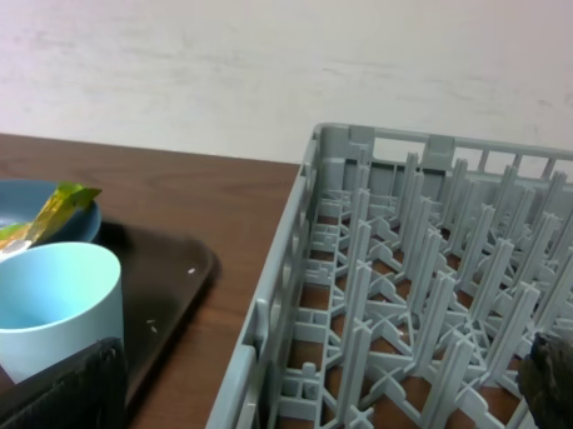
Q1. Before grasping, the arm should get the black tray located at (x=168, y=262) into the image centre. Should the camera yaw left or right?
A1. left

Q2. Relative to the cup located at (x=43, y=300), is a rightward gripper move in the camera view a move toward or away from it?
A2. away from

